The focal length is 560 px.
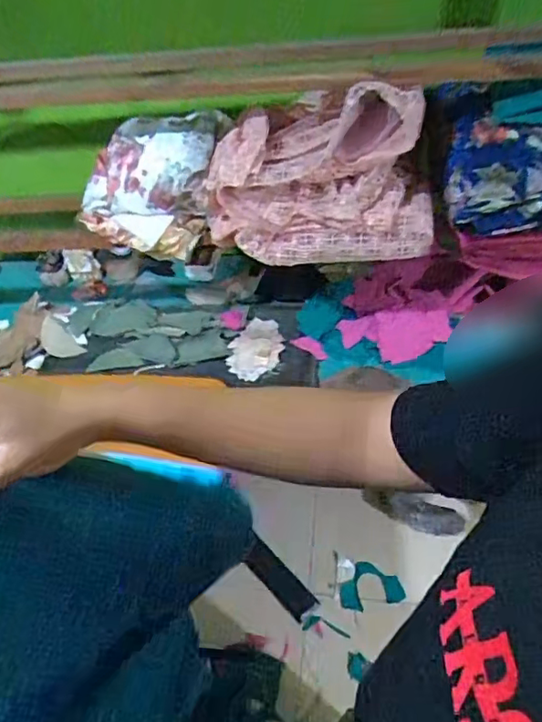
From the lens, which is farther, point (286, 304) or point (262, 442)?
point (286, 304)

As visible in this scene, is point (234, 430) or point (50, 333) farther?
point (50, 333)

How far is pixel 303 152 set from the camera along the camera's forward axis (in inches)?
30.58

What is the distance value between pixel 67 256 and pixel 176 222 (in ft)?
1.418

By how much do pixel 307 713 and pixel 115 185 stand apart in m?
1.115

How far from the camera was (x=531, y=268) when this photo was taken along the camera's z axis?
0.782 m

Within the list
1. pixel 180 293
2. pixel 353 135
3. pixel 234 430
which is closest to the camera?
pixel 234 430

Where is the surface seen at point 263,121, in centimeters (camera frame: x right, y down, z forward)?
(-1.1, -34.3, 80.5)

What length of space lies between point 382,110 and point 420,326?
43.2 centimetres

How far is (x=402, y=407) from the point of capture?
15.25 inches

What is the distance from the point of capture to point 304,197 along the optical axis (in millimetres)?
804

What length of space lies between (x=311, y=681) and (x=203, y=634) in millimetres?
260

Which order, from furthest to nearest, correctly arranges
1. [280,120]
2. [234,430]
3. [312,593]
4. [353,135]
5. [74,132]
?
[312,593], [74,132], [280,120], [353,135], [234,430]

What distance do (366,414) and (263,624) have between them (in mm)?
1053

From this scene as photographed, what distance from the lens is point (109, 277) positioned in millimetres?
1248

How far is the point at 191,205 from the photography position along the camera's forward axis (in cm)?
85.4

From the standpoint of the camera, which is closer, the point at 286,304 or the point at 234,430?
the point at 234,430

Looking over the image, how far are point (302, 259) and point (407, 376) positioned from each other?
0.299 metres

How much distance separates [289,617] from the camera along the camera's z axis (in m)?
1.316

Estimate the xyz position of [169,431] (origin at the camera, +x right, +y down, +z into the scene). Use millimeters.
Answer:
(-69, 48, 384)

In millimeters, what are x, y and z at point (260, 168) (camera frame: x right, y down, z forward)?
(-15, -270, 787)

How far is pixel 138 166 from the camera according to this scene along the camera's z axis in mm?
821

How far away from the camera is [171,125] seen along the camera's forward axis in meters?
0.887
